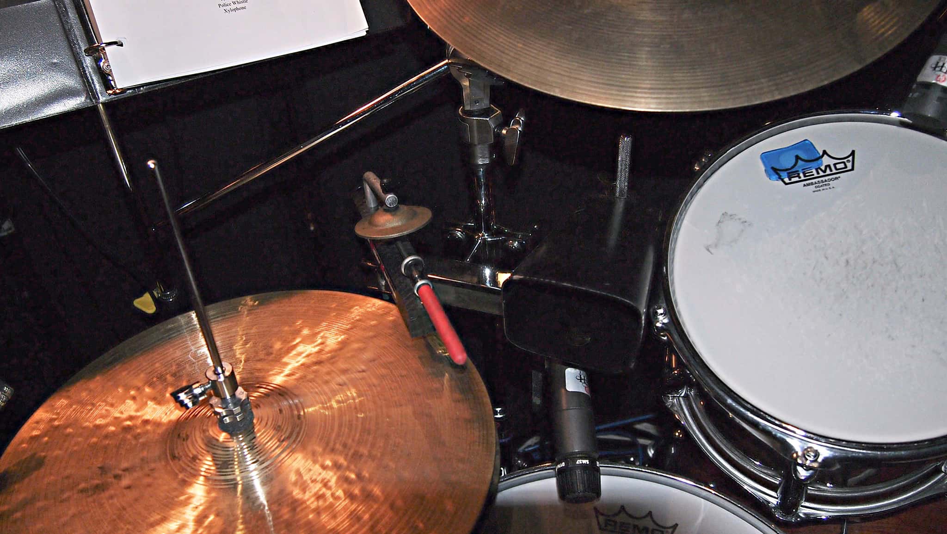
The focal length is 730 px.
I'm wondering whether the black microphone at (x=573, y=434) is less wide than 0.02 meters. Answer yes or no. No
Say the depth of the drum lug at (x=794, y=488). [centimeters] ~63.4 centimeters
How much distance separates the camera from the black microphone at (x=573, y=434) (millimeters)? ~660 millimeters
